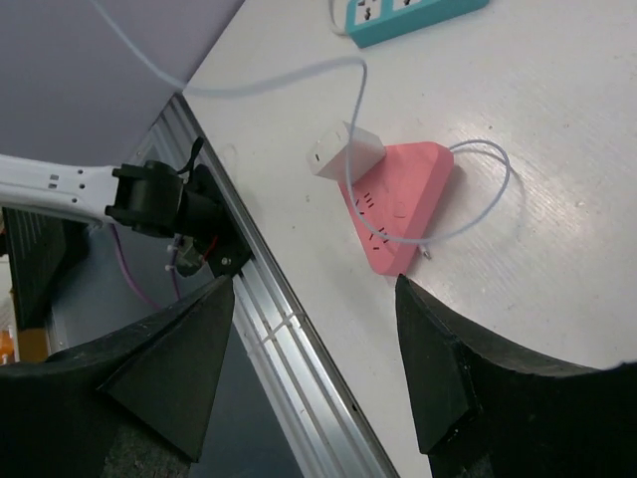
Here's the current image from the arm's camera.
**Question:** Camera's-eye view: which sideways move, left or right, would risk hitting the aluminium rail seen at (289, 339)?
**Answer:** left

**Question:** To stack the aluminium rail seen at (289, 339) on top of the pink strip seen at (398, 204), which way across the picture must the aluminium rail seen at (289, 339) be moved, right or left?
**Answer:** right

